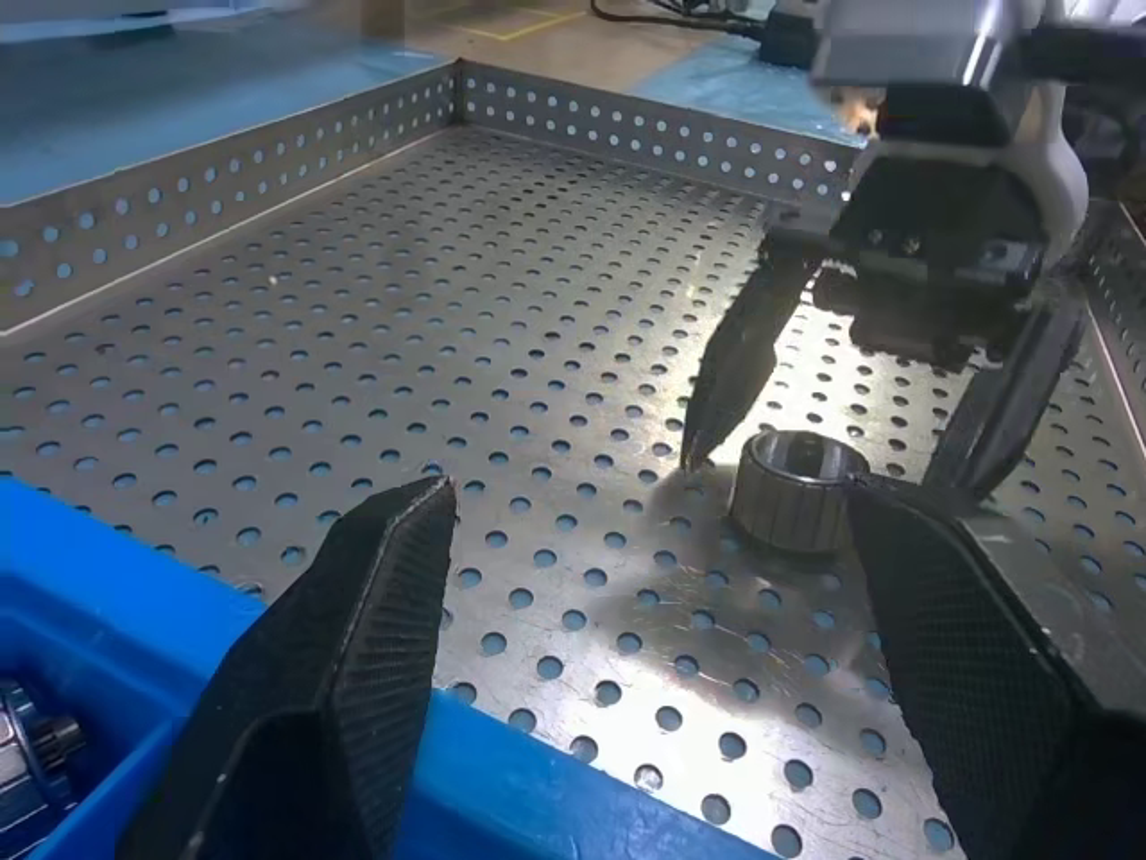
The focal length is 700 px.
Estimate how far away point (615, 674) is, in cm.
17.1
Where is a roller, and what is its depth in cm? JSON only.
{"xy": [795, 490], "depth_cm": 19.7}
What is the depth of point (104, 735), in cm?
12.0
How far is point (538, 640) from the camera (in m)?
0.177
